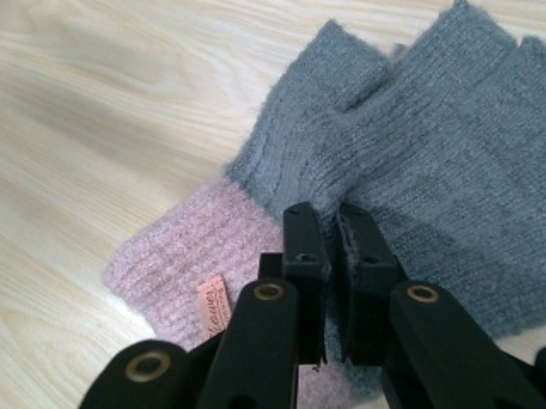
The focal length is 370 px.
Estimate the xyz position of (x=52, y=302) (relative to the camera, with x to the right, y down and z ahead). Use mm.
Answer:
(-127, 56, 217)

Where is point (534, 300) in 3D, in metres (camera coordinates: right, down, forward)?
(0.066, 0.024, 0.090)

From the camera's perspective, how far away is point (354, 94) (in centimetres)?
10.0

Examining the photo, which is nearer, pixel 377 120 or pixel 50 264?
pixel 377 120

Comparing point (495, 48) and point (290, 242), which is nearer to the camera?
point (290, 242)

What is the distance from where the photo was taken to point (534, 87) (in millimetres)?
92

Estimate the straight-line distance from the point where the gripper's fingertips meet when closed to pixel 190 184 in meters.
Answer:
0.111

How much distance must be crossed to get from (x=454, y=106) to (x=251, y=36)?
148 mm

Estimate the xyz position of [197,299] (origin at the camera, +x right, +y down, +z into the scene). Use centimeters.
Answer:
(-2.1, 2.6, 10.4)

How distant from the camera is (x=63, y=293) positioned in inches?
8.49

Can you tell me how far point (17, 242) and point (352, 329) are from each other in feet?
0.786

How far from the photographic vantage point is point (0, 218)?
0.241m

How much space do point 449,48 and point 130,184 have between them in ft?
0.587

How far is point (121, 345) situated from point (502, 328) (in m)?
0.180

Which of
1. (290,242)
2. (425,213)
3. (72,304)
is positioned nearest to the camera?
(290,242)

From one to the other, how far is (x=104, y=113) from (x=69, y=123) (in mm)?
27

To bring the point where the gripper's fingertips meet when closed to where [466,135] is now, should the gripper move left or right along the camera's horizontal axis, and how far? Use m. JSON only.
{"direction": "right", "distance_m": 0.038}

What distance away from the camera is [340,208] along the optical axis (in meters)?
0.093

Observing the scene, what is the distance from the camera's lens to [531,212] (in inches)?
3.53

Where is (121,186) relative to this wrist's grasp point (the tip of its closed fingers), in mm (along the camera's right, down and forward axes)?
(-101, -17, 107)

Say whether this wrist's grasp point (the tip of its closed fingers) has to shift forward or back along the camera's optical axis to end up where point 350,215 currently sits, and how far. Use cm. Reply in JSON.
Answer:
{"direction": "back", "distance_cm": 2.4}

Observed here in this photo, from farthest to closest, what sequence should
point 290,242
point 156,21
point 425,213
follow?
1. point 156,21
2. point 425,213
3. point 290,242

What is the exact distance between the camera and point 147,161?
0.712 ft

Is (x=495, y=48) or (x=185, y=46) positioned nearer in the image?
(x=495, y=48)

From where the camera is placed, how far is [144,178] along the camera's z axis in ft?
0.707

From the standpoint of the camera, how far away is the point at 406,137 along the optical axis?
98 mm

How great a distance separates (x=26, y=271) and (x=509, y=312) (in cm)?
24.8
